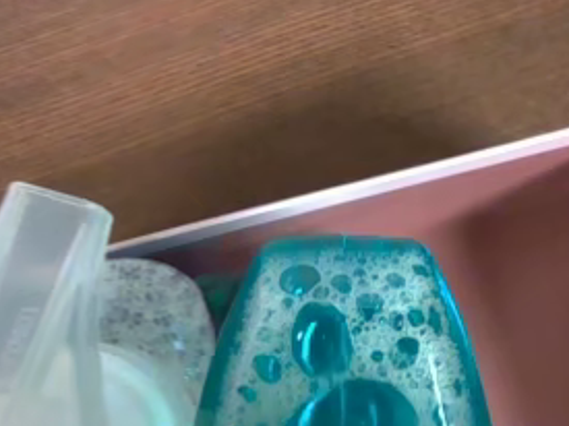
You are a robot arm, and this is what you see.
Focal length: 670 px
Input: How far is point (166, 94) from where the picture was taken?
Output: 28 centimeters
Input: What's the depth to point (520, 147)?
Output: 17 centimeters
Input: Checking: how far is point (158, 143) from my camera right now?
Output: 27 centimeters
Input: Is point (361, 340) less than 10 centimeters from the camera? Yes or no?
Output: yes
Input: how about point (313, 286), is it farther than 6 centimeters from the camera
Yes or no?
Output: yes
